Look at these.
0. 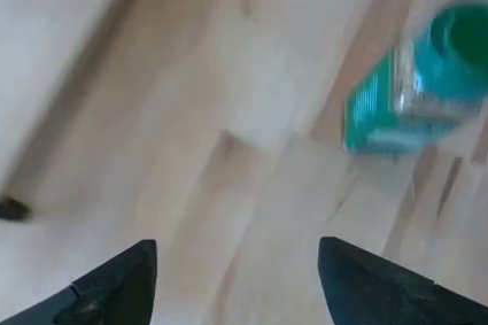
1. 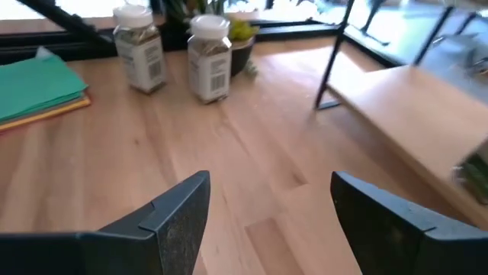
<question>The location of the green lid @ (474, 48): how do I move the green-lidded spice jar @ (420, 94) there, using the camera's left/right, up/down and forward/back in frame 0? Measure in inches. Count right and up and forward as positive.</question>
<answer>0.5, 0.6, -0.6</answer>
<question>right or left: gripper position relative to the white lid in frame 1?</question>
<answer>right</answer>
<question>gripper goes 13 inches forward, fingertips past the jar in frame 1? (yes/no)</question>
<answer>yes</answer>
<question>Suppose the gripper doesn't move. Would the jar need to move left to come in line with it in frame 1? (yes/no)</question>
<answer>no</answer>
